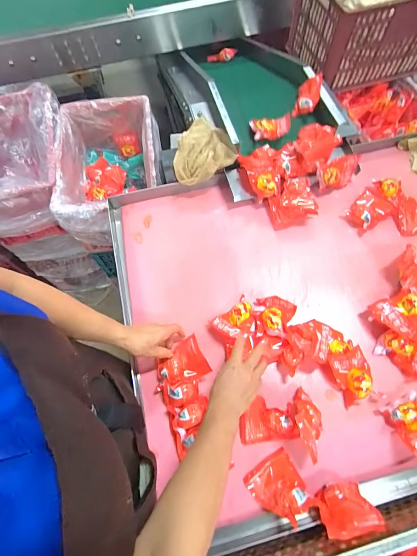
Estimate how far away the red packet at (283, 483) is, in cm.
54.8
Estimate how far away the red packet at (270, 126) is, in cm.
81.2
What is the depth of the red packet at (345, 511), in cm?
51.0
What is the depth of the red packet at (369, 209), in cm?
79.2
